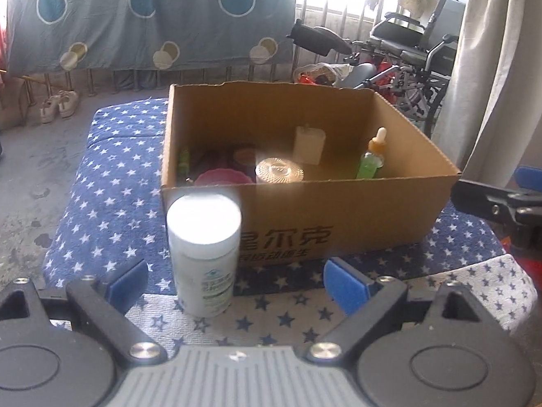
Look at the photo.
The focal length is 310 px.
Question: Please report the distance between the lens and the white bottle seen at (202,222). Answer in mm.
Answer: 215 mm

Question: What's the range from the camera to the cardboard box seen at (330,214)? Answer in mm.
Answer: 282 mm

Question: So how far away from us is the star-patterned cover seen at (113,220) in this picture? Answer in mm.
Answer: 355 mm

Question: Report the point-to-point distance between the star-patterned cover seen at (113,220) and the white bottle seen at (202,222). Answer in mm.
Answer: 190 mm

